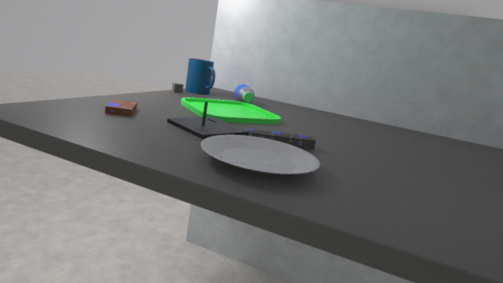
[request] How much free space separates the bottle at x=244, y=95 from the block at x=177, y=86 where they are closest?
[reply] 0.16 metres.
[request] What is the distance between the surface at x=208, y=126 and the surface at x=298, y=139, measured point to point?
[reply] 0.18 metres.
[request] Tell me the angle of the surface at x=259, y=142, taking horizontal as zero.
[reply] 23°.
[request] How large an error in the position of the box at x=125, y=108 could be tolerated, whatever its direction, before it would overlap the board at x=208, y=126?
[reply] 0.07 metres.
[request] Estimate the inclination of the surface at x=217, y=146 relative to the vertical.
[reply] 67°.
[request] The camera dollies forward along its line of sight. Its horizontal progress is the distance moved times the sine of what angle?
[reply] 76°.
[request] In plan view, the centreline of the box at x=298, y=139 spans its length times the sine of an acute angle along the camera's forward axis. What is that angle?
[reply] 9°.
